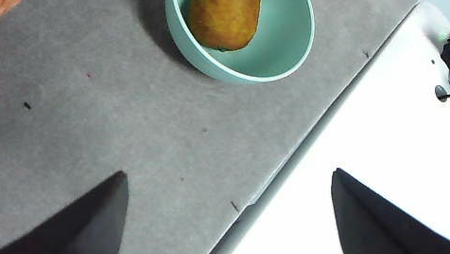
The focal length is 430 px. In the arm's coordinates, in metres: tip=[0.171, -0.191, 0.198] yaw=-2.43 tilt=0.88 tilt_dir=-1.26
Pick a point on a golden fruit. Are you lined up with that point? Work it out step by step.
Golden fruit: pixel (224, 5)
Where the gripper would land if it went straight down: (109, 235)
Gap right in the picture ≈ 0.055 m
Gap up in the picture ≈ 0.157 m
Picture right, in the arm's axes = (cos(yaw), sin(yaw)) = (cos(-2.43), sin(-2.43)) = (-0.757, -0.653)
Picture up, in the arm's axes = (-sin(yaw), cos(yaw)) = (0.653, -0.757)
Move = gap right · picture right + gap up · picture up = 0.055 · (-0.757, -0.653) + 0.157 · (0.653, -0.757) = (0.061, -0.155) m
New position = tip + move = (0.171, -0.191) + (0.061, -0.155) = (0.232, -0.346) m
Length of the move = √(0.061² + (-0.155)²) = 0.167 m
Lined up (within 0.02 m)? 0.167 ≥ 0.02, so no
